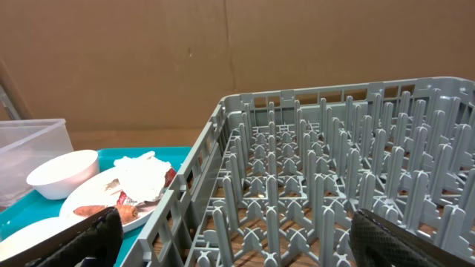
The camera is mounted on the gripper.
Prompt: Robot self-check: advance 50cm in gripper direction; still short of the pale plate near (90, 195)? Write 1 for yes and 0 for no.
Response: 0

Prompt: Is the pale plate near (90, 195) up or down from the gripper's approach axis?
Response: Down.

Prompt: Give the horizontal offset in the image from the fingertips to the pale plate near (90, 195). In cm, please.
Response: 26.4cm left.

